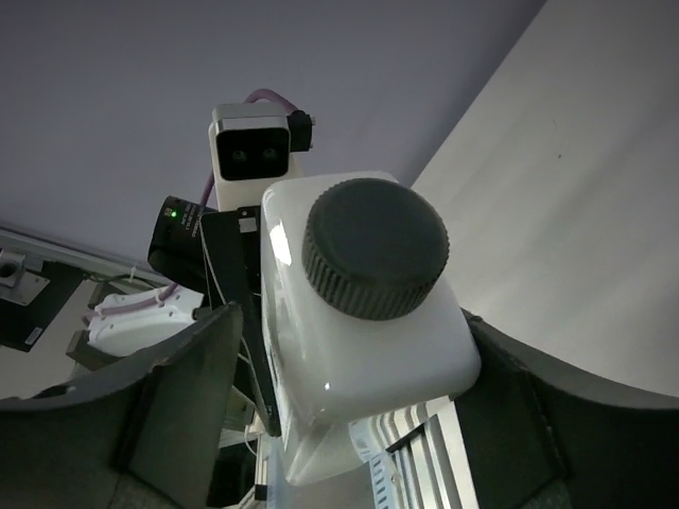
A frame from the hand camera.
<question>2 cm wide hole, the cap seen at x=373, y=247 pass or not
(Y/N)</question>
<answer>N</answer>
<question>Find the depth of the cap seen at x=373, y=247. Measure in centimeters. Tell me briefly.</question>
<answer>9.7 cm from the camera.</answer>
